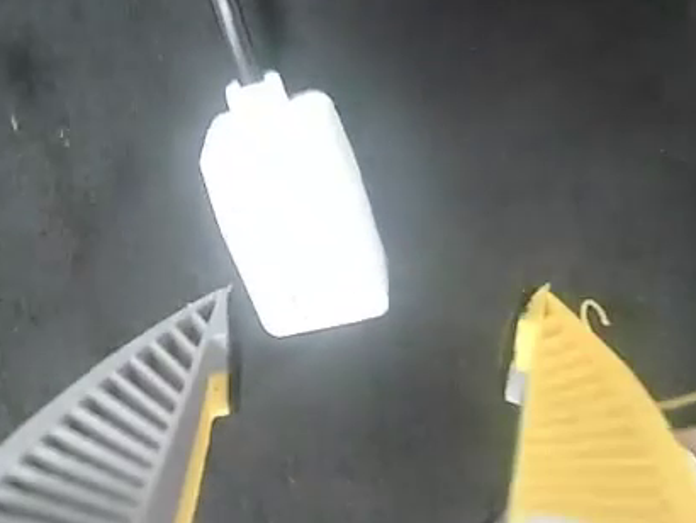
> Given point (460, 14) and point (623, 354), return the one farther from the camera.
point (623, 354)
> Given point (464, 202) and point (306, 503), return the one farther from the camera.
point (306, 503)
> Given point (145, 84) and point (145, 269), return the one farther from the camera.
point (145, 269)
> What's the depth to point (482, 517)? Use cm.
22.7 cm
